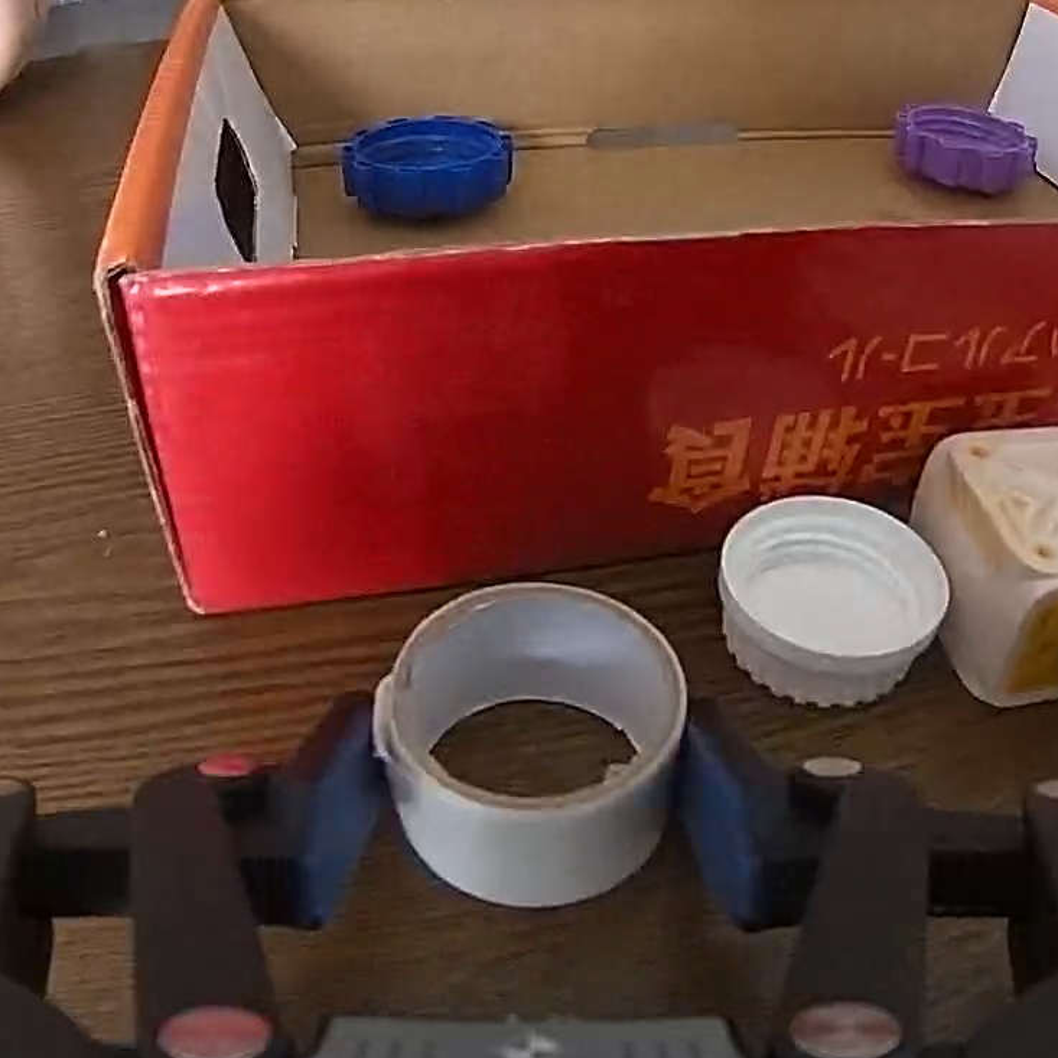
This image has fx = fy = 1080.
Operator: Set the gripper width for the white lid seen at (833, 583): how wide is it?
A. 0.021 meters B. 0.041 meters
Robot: B. 0.041 meters
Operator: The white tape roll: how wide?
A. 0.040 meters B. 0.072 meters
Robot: A. 0.040 meters
